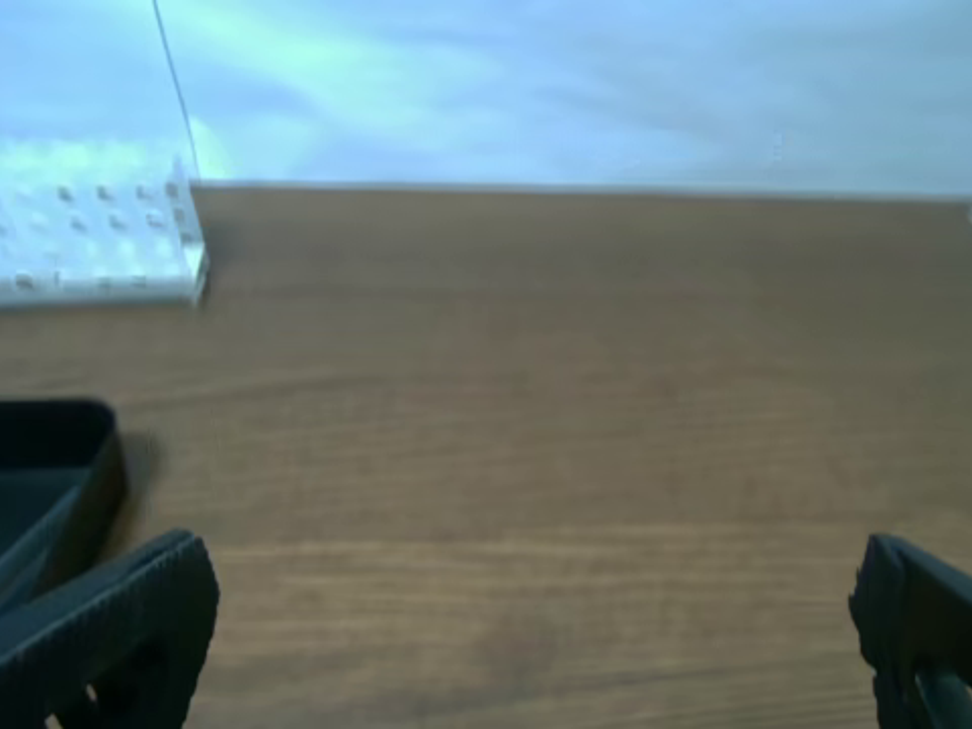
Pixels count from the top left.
is the white perforated plastic rack at column 33, row 223 left of the jaws
Reply YES or NO.
Answer: YES
From the camera, how far is the white perforated plastic rack at column 33, row 223? Roughly is fine. Tell me briefly.
Answer: It's roughly 16 in from the lens.
